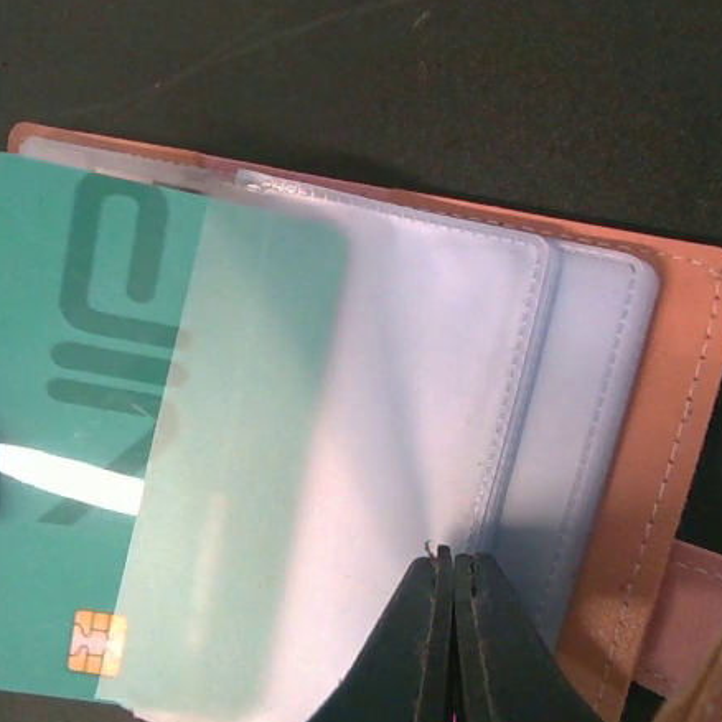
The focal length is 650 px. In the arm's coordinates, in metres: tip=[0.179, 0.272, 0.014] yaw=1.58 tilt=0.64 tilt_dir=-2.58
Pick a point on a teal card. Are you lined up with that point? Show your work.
Teal card: at (71, 346)
Going straight down, the gripper lands at: (472, 579)
Error right in the picture ≈ -0.053 m
Error up in the picture ≈ 0.036 m
Picture right, in the arm's axes = (cos(yaw), sin(yaw)) = (cos(1.58), sin(1.58)) = (-0.009, 1.000)
Picture up, in the arm's axes = (-sin(yaw), cos(yaw)) = (-1.000, -0.009)
Move = error right × picture right + error up × picture up = -0.053 × (-0.009, 1.000) + 0.036 × (-1.000, -0.009) = (-0.036, -0.053) m
New position = tip + move = (0.179, 0.272) + (-0.036, -0.053) = (0.143, 0.219) m
Length of the move = √((-0.036)² + (-0.053)²) = 0.064 m
Lined up (within 0.02 m)? 0.064 ≥ 0.02, so no
